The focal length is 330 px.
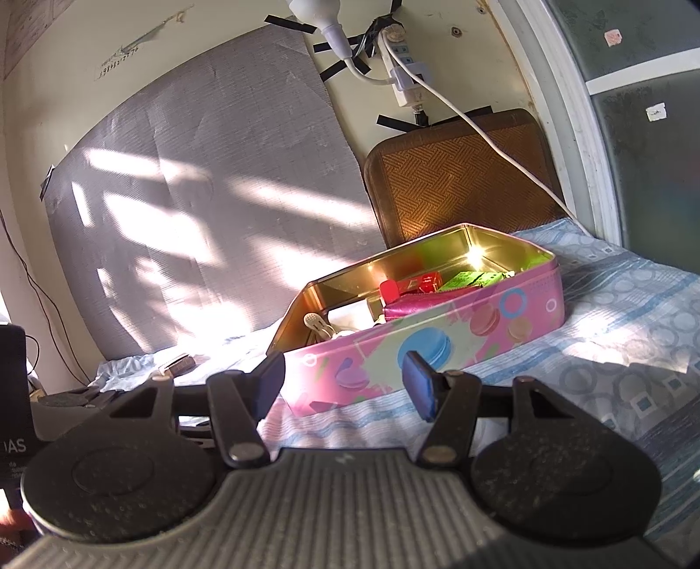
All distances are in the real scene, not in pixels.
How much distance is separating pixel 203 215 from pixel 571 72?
718 millimetres

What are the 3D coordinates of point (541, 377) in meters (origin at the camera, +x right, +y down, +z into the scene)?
(0.161, 0.078, 0.223)

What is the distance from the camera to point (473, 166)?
1.707ft

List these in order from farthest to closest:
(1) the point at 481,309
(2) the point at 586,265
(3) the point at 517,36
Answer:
(3) the point at 517,36 > (2) the point at 586,265 > (1) the point at 481,309

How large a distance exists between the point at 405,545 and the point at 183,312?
711mm

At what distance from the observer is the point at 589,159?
0.447 m

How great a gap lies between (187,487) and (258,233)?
0.582m

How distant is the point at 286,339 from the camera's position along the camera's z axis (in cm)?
38.6

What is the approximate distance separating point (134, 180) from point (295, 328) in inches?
19.04

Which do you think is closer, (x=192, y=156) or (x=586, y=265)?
(x=586, y=265)

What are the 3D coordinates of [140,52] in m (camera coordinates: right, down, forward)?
(-0.451, -0.509, 0.482)

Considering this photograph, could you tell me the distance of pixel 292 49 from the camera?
49.7 centimetres

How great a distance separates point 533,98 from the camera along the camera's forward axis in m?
0.491

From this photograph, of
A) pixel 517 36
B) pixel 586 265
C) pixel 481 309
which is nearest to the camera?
pixel 481 309

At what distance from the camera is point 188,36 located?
47.9 centimetres

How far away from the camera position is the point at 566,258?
390 mm

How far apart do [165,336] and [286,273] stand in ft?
1.119

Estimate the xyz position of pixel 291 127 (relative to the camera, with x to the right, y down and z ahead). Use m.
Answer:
(-0.095, -0.280, 0.539)

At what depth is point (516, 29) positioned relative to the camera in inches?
16.59

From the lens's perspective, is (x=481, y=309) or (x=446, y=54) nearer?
(x=481, y=309)

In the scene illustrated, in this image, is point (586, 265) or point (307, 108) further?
point (307, 108)

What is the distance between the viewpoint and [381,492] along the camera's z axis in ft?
0.154

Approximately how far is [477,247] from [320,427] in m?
0.410
